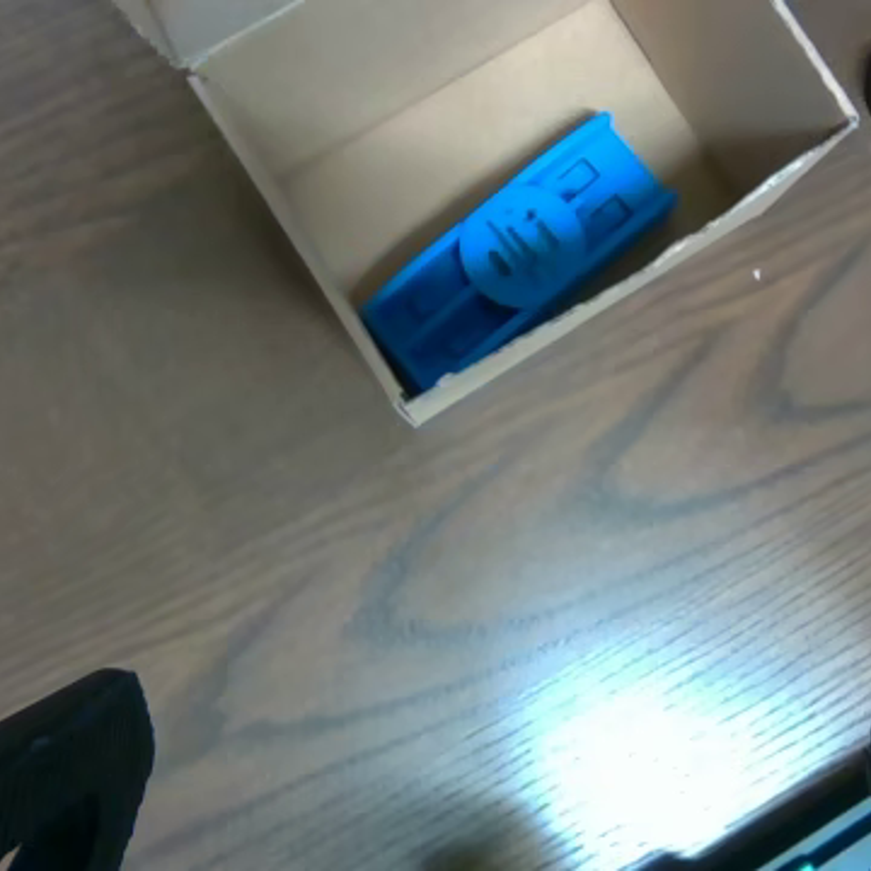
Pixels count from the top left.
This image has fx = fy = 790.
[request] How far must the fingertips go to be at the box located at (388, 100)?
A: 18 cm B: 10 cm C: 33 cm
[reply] C
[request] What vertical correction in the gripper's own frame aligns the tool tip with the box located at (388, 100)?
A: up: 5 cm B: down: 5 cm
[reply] A
